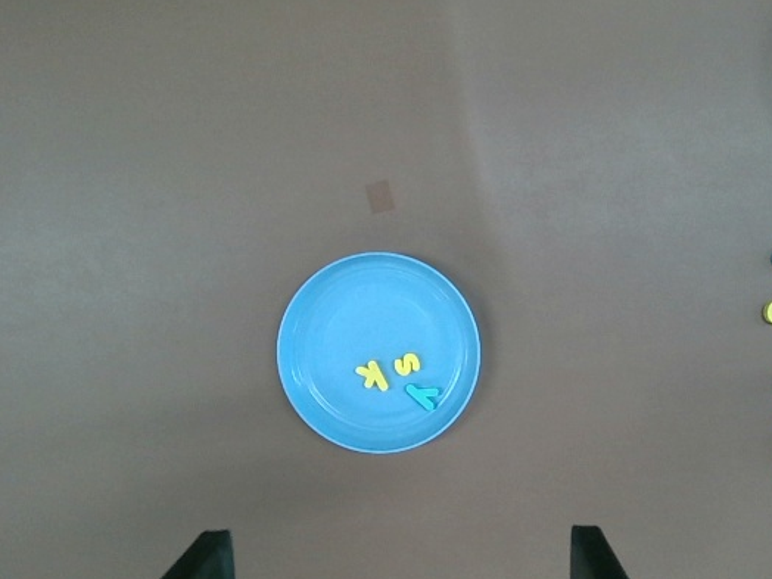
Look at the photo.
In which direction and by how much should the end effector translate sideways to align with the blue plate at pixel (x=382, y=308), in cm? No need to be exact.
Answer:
left 5
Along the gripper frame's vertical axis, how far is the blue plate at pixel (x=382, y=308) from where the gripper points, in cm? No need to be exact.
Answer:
up 4
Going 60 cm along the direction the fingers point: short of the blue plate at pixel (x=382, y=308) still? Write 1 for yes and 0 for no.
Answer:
0
